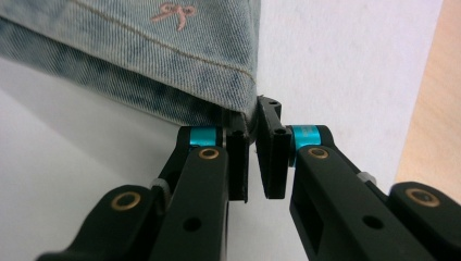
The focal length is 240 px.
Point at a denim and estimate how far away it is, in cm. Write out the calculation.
Position in the image: (165, 57)
Edges: (26, 63), (256, 63)
Span in pixels = 256 - 26 = 230 px
Real span ~ 9.9 cm
Depth = focal length * real span / span in pixels = 240 * 9.9 / 230 = 10.3 cm
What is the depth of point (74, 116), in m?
0.106
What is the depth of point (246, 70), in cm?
10.5
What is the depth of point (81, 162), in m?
0.101
